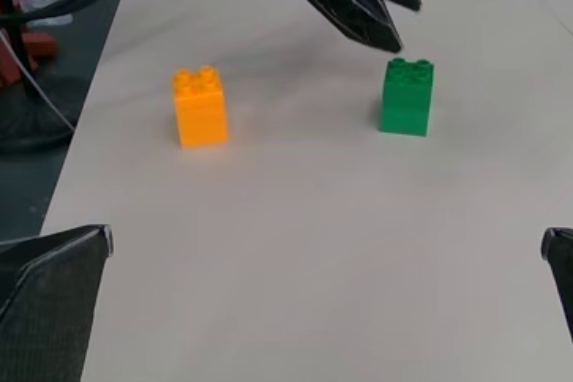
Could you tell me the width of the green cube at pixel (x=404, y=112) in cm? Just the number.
3

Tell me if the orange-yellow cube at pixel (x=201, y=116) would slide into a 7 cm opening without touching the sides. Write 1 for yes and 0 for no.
1

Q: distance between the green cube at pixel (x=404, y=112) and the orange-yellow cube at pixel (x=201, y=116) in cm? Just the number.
13

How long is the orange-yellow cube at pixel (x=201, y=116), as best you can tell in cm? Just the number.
4

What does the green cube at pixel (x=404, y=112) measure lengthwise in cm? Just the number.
4

